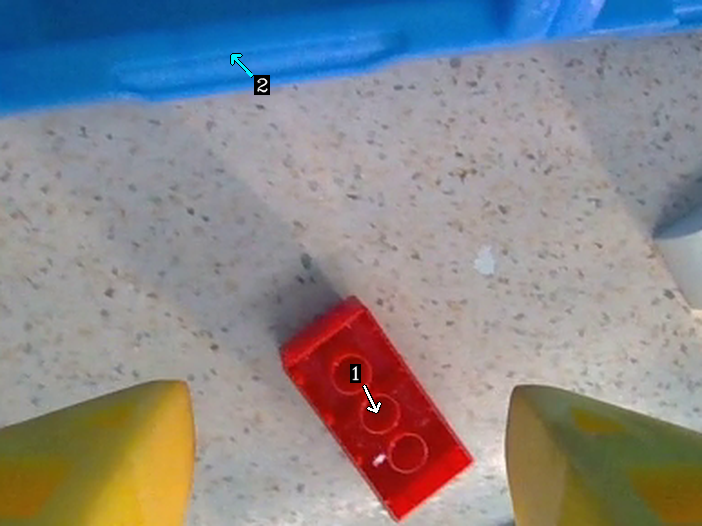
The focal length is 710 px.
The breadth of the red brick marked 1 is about 3.1cm.
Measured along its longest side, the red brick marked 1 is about 6.7cm.
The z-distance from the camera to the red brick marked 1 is 22.1cm.
